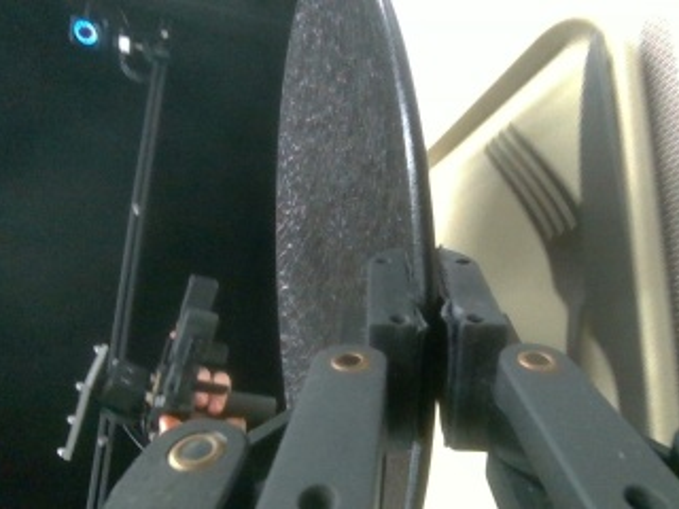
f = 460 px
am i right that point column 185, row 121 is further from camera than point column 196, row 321 yes
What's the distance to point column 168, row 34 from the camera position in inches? approximately 54.9 in
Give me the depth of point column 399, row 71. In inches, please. approximately 4.5 in
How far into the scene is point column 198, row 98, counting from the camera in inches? approximately 52.8 in
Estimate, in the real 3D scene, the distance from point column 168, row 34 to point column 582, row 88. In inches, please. approximately 58.5 in
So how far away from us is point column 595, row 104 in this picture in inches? approximately 6.0 in
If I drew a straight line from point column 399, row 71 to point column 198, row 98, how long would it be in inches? approximately 53.4 in
